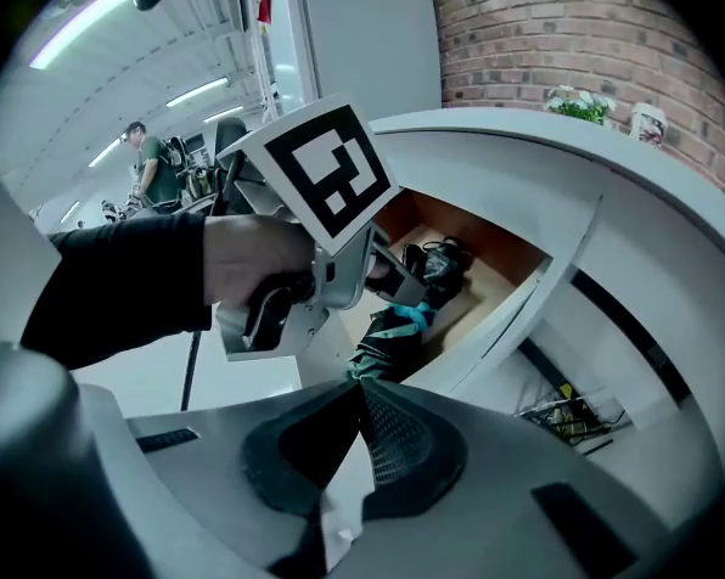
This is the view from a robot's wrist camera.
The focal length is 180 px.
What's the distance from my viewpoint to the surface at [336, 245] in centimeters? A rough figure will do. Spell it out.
eleven centimetres
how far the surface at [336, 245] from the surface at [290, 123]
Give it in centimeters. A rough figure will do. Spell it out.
seven centimetres
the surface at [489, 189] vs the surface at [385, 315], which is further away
the surface at [385, 315]
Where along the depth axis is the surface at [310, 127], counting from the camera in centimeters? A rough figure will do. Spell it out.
eight centimetres
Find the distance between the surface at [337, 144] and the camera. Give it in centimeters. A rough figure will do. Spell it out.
nine centimetres
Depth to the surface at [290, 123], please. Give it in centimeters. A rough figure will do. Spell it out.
seven centimetres
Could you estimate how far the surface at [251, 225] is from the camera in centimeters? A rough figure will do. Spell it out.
eleven centimetres
